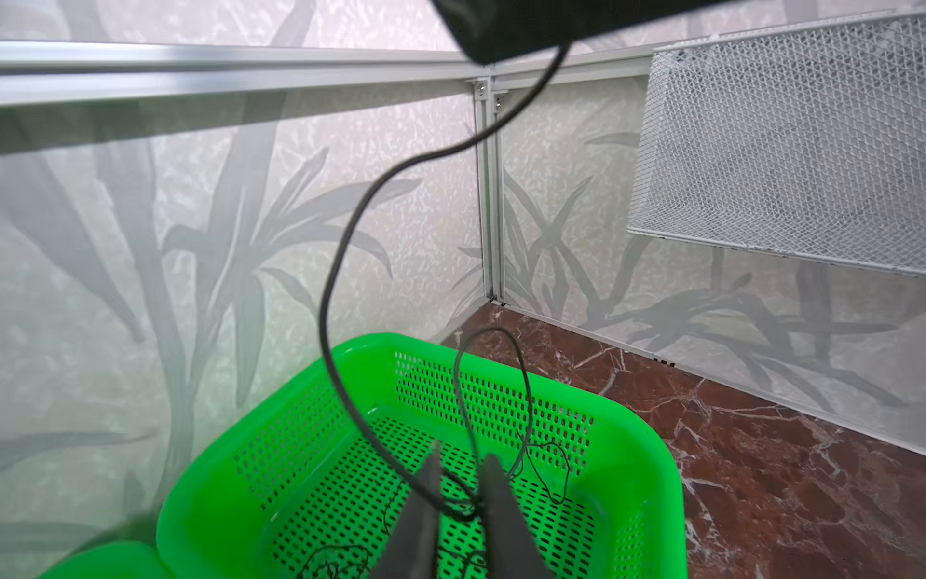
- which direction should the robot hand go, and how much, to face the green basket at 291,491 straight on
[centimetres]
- The horizontal and vertical correction to target the green basket at 291,491 is 17.9 centimeters to the left and 24.9 centimeters down.
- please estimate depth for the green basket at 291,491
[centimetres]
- Looking through the camera, the green basket at 291,491 is about 34.6 centimeters away.
